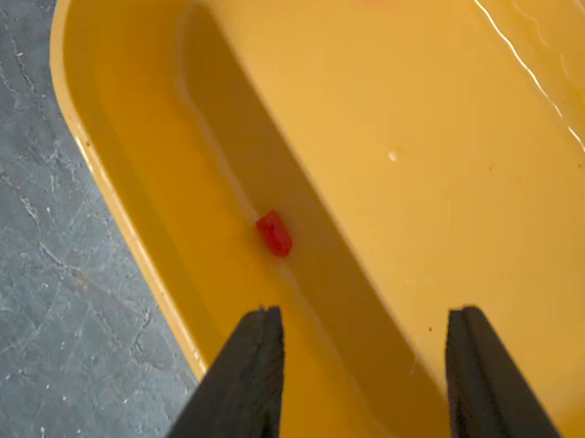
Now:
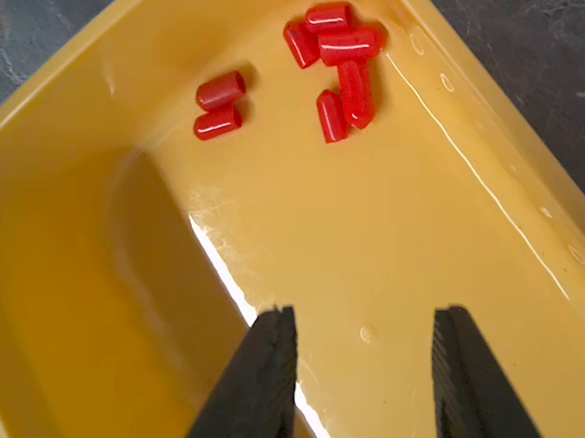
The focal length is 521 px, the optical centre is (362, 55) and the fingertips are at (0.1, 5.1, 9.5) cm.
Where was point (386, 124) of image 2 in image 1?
out of view
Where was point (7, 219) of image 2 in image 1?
[100, 28]
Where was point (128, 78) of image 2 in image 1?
out of view
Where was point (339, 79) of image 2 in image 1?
out of view
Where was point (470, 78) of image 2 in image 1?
out of view
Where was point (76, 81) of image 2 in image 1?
out of view
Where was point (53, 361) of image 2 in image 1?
[137, 145]
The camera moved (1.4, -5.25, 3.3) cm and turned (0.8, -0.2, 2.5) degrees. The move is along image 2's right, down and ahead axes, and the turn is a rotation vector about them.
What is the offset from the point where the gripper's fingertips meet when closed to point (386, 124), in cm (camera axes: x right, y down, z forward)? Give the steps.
In image 1: out of view, so can't triangulate
Depth ~ 19.8 cm
Right of the camera = (x - centre x) * depth / focal length = (386 - 362) * 19.8 / 521 = 0.9 cm
Down from the camera = (y - centre y) * depth / focal length = (124 - 55) * 19.8 / 521 = 2.6 cm
Offset = (right, down, depth) - fingertips = (0.9, 2.6, 19.8) - (0.1, 5.1, 9.5) = (0.8, -2.5, 10.3) cm
Between the fingers? no
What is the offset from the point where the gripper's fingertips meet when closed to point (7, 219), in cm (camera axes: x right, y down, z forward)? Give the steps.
In image 1: (100, 28)
Lens distortion: small
Without the rotation = (100, 28) rotated by (-0.8, 0.2, -2.5) degrees = (102, 47)
Parallax in y = 47 - 219 = -172 px
Pixels from centre = 47 - 55 = -8 px
Depth = (focal length * move down - pixels from centre * move ahead) / parallax = (521 * (-5.25) - (-8) * 3.3) / (-172) = (-2735.25 - (-26.4)) / (-172) = -2708.85 / (-172) = 15.7 cm
Right of the camera ~ -10.7 cm
Down from the camera ~ 4.7 cm
Offset = (right, down, depth) - fingertips = (-10.7, 4.7, 15.7) - (0.1, 5.1, 9.5) = (-10.8, -0.4, 6.2) cm
Between the fingers? no
